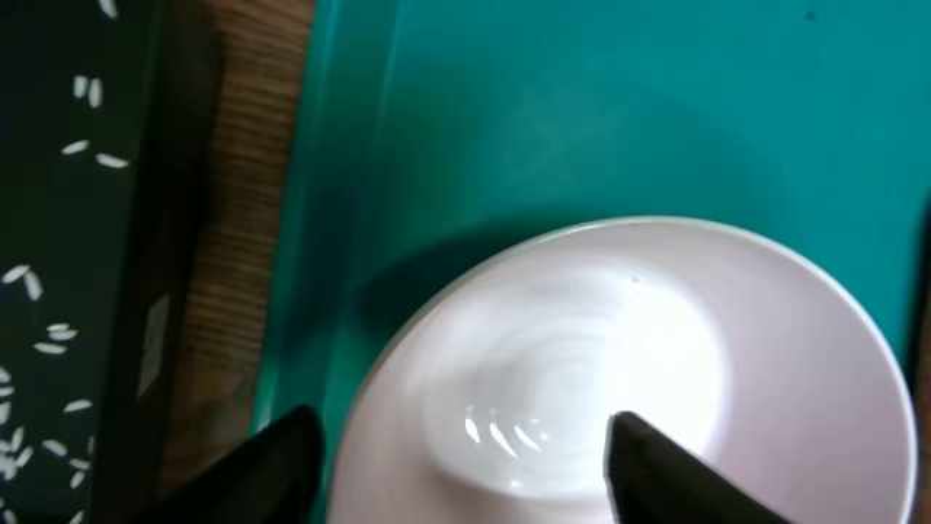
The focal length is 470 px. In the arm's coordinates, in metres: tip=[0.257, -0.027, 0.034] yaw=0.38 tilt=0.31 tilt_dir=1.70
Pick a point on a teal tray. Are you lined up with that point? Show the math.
Teal tray: pixel (509, 118)
Where the gripper would land: (455, 376)
Error right in the picture: about 0.015 m
Error up in the picture: about 0.066 m
Picture right, in the arm's axes = (cos(yaw), sin(yaw)) = (cos(0.38), sin(0.38)) = (0.929, 0.371)
Picture up, in the arm's axes = (-sin(yaw), cos(yaw)) = (-0.371, 0.929)
Move = error right * picture right + error up * picture up = 0.015 * (0.929, 0.371) + 0.066 * (-0.371, 0.929) = (-0.011, 0.067) m
Target = tip + move = (0.257, -0.027) + (-0.011, 0.067) = (0.246, 0.040) m
Length of the move = sqrt((-0.011)^2 + 0.067^2) = 0.068 m
Lined up (within 0.02 m)? 0.068 >= 0.02, so no
